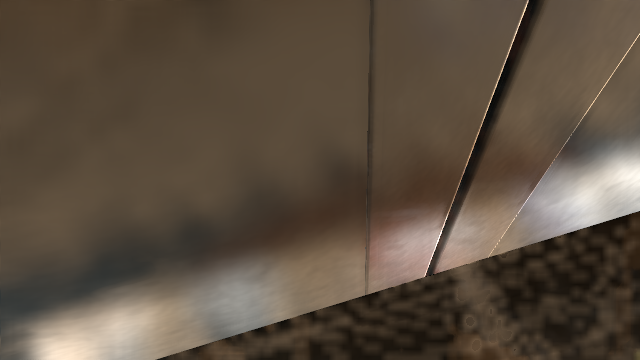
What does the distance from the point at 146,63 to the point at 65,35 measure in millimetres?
19

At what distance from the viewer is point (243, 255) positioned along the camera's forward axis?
7.94 inches

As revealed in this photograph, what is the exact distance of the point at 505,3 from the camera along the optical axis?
4.54 inches

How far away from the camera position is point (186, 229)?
0.17 m

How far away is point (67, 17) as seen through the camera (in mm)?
87

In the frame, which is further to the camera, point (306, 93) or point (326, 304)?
point (326, 304)

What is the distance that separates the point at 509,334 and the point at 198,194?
191 millimetres

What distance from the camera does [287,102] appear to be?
126mm

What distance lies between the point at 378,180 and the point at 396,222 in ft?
0.17

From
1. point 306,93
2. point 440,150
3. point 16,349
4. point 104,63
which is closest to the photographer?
point 104,63

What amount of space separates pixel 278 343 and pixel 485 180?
15.4 centimetres

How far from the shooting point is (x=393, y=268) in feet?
0.90

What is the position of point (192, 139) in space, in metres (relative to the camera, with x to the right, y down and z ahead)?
(-0.044, -0.014, 0.127)

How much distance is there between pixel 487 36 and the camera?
0.12 metres

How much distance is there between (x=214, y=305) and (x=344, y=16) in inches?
8.10

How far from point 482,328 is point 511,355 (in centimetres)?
1.9

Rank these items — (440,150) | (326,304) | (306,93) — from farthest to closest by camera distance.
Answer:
1. (326,304)
2. (440,150)
3. (306,93)

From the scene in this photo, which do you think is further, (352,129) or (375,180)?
(375,180)

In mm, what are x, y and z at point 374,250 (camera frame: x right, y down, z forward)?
(36, 46, 239)

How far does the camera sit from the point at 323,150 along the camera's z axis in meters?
0.15

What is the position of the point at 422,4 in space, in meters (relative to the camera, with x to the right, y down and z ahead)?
(0.030, -0.052, 0.108)

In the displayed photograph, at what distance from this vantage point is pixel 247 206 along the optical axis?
0.17 meters

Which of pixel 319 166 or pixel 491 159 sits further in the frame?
pixel 491 159
